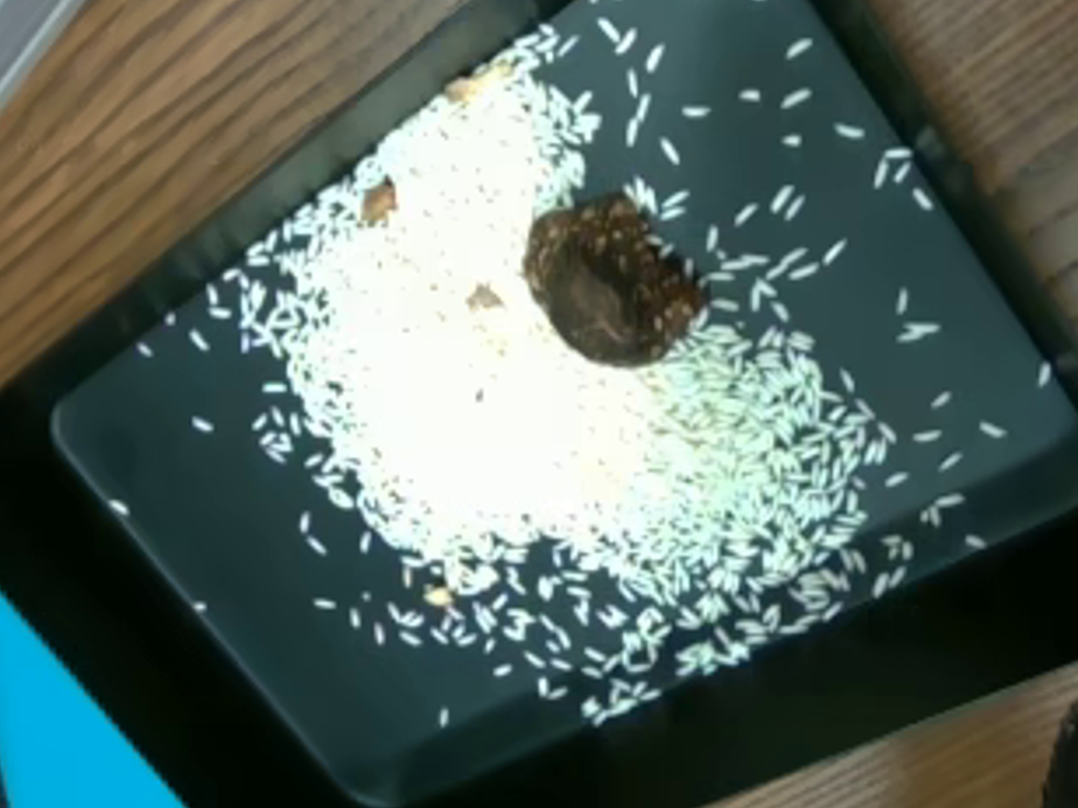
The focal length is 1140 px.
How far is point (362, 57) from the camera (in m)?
0.28
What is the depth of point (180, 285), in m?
0.31
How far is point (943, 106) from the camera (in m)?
0.25
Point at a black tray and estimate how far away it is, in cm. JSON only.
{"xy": [379, 806], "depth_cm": 36.1}
